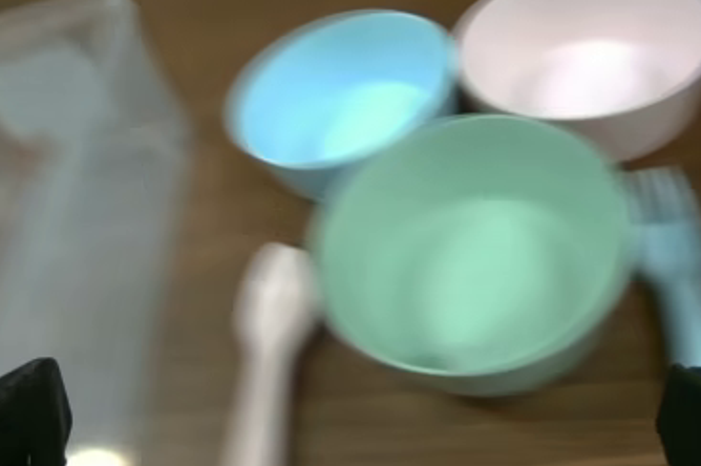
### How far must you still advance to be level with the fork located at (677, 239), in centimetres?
14.2

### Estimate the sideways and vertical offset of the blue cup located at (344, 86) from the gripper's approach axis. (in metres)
left: 0.024, down: 0.044

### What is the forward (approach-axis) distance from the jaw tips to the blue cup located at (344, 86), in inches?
11.6

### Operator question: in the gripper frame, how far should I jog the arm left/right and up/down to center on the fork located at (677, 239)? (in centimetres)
right: 11.8, down: 6.0

